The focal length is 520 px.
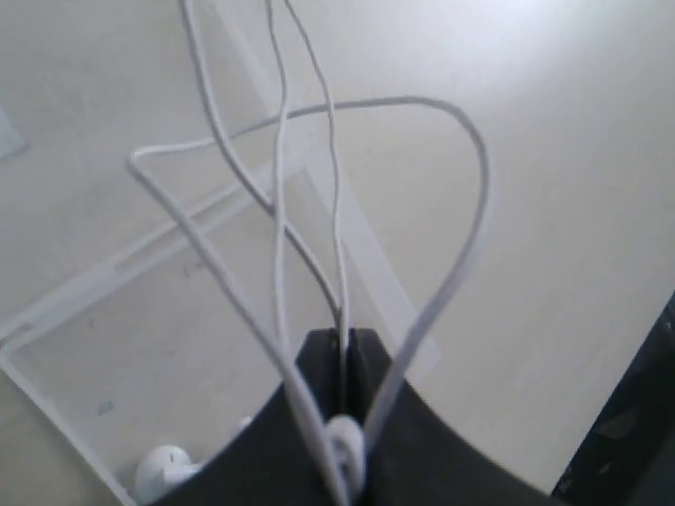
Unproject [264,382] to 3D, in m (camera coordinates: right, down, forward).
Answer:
(-0.024, 0.051, 0.174)

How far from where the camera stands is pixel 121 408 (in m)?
0.148

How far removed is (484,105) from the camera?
243mm

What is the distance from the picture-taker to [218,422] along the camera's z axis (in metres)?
0.165

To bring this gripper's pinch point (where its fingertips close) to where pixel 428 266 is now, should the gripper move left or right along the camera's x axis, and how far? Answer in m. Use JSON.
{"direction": "right", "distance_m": 0.038}

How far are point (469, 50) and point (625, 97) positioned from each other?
0.139m

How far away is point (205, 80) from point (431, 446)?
133 mm

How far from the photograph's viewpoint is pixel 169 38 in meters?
0.159

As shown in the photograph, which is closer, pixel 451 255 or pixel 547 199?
pixel 451 255

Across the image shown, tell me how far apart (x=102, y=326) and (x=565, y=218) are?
23.2 centimetres

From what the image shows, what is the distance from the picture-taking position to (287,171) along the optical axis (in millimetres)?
181

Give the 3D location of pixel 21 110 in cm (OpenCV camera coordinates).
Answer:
(-8.2, -3.1, 13.7)

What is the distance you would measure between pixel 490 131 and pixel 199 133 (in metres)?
0.143

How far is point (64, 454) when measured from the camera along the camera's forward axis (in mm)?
140

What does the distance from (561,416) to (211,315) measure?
202 millimetres

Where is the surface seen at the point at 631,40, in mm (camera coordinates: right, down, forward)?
(182, -116, 323)

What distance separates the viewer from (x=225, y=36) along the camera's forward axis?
0.170 meters

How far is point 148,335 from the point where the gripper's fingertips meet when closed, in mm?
66

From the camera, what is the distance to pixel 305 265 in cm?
18.4

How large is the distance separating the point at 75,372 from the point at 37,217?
0.043 meters

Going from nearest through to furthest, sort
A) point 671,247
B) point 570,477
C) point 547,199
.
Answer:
point 547,199 < point 671,247 < point 570,477

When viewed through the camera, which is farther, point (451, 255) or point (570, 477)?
point (570, 477)

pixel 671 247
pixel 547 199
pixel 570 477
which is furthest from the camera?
pixel 570 477

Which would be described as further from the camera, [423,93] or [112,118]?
[423,93]

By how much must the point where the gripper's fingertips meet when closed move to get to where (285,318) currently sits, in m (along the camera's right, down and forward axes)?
(-0.019, -0.001, 0.057)

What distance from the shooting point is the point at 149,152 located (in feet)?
0.507

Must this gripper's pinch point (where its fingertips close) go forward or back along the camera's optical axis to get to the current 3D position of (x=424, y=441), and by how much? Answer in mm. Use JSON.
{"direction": "back", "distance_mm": 47}
